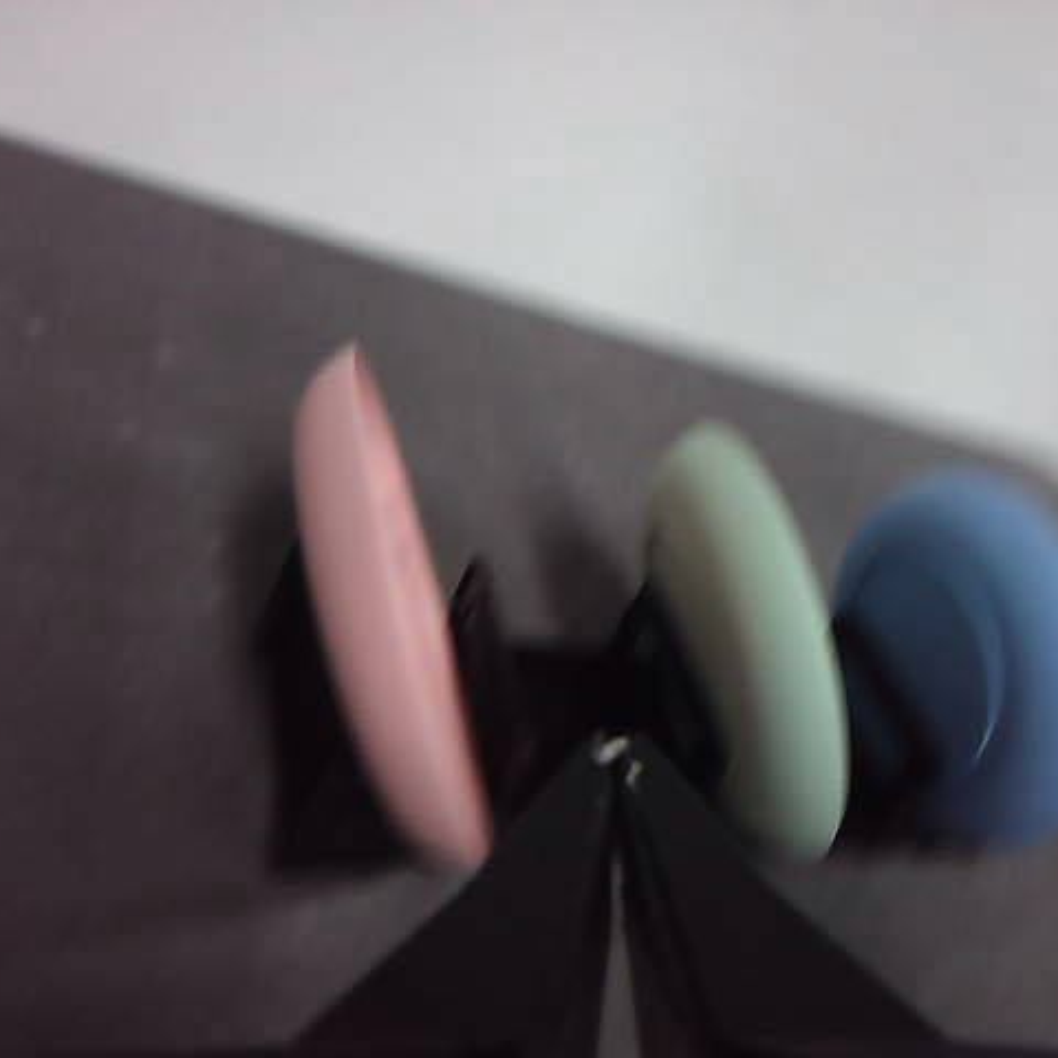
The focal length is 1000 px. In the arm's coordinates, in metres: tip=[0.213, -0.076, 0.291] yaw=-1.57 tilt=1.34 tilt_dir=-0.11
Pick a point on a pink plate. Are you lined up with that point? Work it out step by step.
Pink plate: pixel (391, 620)
Going straight down, the gripper lands: below the image
Error right in the image ≈ -0.020 m
Error up in the image ≈ 0.136 m
Image right, in the arm's axes = (cos(yaw), sin(yaw)) = (cos(-1.57), sin(-1.57)) = (0.001, -1.000)
Image up, in the arm's axes = (-sin(yaw), cos(yaw)) = (1.000, 0.001)
Move = error right × image right + error up × image up = -0.020 × (0.001, -1.000) + 0.136 × (1.000, 0.001) = (0.136, 0.020) m
New position = tip + move = (0.213, -0.076) + (0.136, 0.020) = (0.349, -0.056) m
Length of the move = √(0.136² + 0.020²) = 0.137 m
Lined up (within 0.02 m)? 0.137 ≥ 0.02, so no
